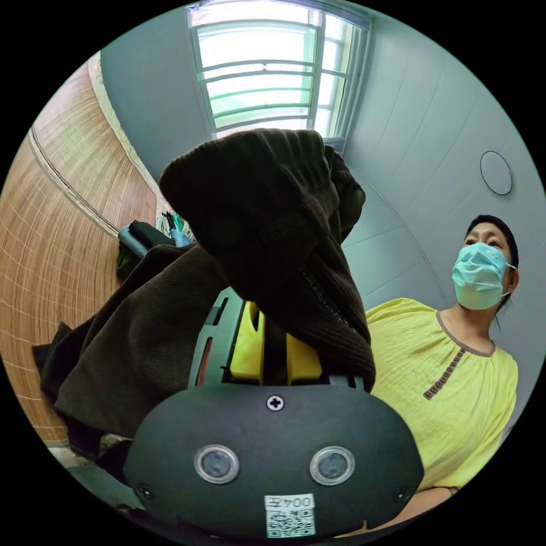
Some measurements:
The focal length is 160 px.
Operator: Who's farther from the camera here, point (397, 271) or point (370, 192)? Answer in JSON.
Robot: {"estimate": "point (370, 192)"}
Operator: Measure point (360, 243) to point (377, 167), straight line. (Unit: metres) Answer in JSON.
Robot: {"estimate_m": 1.22}
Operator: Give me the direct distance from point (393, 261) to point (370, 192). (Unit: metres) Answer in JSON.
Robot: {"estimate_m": 1.08}
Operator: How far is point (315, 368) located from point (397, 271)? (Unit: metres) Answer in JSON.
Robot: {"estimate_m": 1.84}
